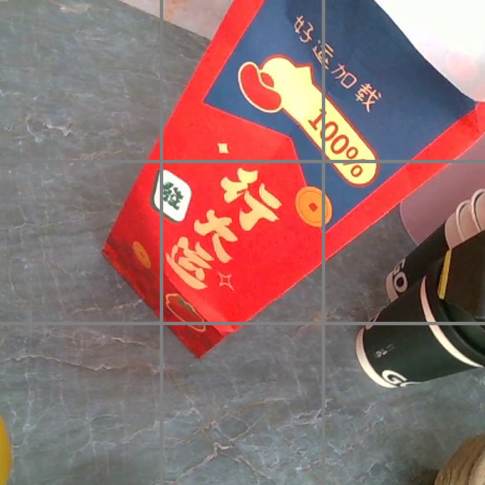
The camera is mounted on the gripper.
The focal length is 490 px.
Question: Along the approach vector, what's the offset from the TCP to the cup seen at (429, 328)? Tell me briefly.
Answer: 23.1 centimetres.

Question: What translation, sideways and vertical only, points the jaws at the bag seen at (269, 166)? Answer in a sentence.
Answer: I'd say 1.2 centimetres right and 0.6 centimetres up.

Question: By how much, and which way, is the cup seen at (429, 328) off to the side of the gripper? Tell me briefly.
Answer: 13.5 centimetres right, roughly.

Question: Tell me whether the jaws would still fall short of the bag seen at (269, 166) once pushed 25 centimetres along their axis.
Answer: No

